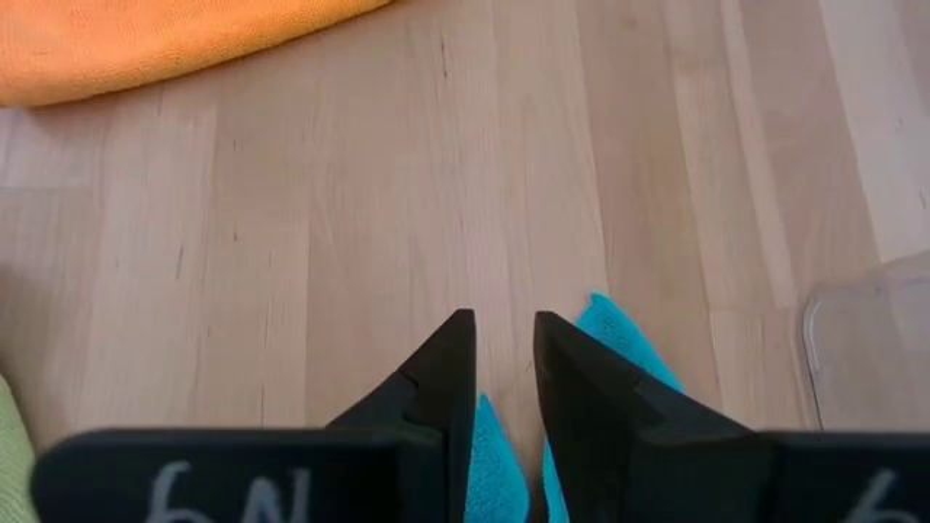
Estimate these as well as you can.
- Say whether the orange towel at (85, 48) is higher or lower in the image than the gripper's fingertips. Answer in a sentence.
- The orange towel at (85, 48) is higher in the image.
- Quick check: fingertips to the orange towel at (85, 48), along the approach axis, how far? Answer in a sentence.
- In the gripper's forward direction, the gap from the tips to the orange towel at (85, 48) measures 5.8 inches.
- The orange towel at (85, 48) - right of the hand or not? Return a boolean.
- false
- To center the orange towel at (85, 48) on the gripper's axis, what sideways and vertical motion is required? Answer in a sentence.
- It's 7.6 inches to the left and 2.9 inches up in the gripper's frame.
